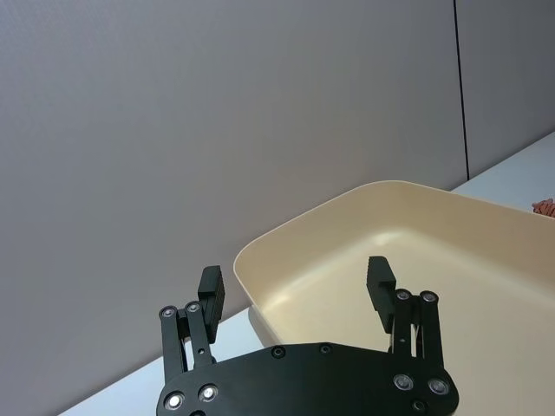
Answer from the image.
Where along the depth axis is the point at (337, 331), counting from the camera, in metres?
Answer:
0.336 m
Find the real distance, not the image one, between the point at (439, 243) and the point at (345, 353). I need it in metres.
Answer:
0.323 m
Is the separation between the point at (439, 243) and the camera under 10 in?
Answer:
no
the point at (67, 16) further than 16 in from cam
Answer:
no
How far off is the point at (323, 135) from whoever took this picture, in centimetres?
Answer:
42.7 cm
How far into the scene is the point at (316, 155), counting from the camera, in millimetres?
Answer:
428 mm
